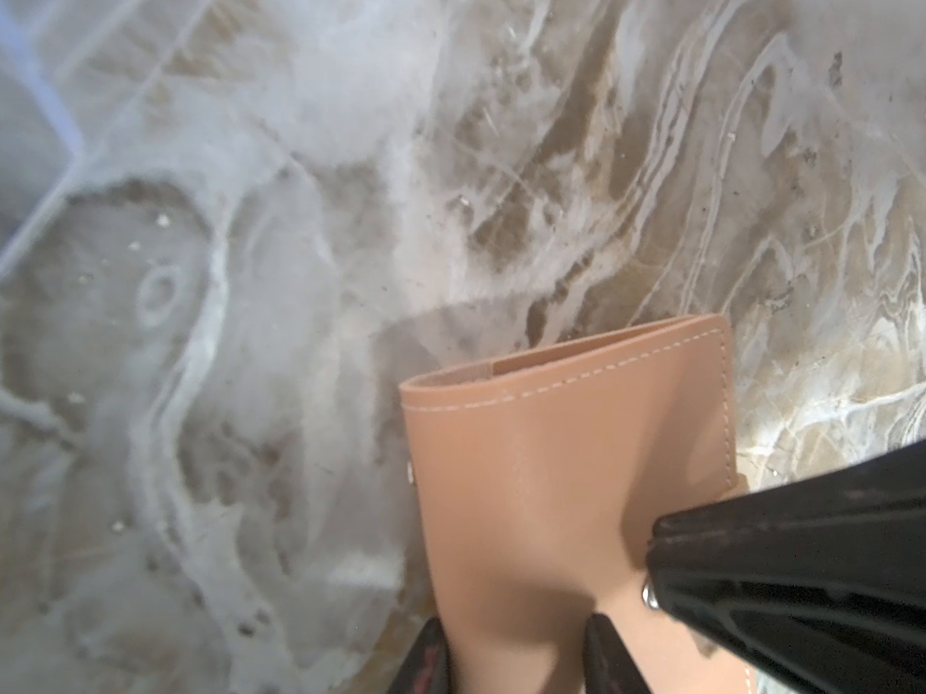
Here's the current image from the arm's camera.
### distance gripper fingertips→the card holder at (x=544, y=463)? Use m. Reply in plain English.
Distance from the claw tips to the card holder is estimated at 0.040 metres.

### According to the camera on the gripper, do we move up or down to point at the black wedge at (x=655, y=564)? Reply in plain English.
To face the black wedge head-on, the arm should shift in its camera frame up.

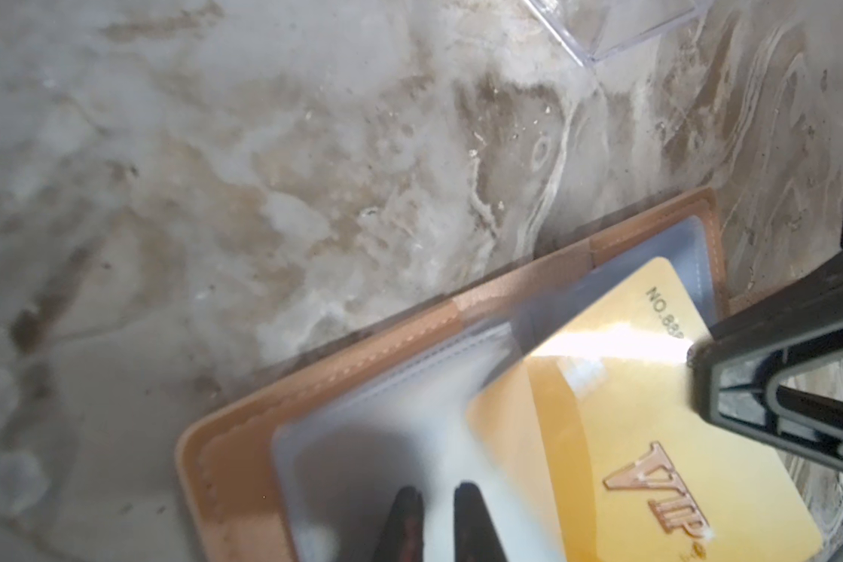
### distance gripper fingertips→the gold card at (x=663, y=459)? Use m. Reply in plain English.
Distance from the claw tips to the gold card at (x=663, y=459) is estimated at 0.058 metres.

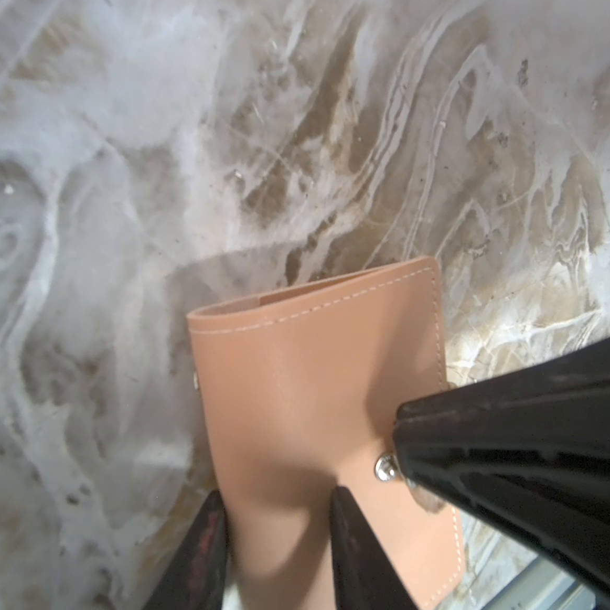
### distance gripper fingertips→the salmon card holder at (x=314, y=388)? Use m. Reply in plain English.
Distance from the claw tips to the salmon card holder at (x=314, y=388) is estimated at 0.036 metres.

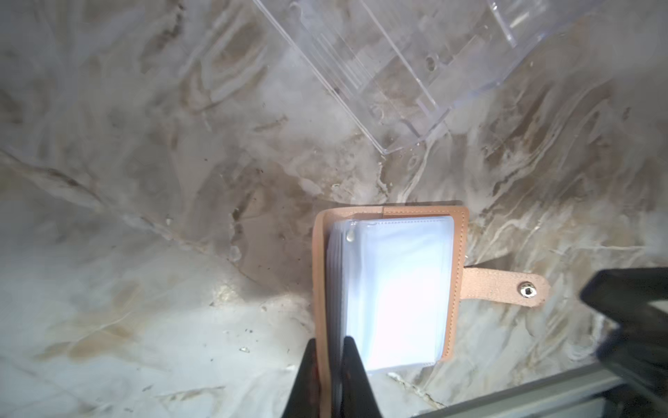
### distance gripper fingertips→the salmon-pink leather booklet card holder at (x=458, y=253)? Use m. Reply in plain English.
Distance from the claw tips to the salmon-pink leather booklet card holder at (x=458, y=253) is estimated at 0.112 metres.

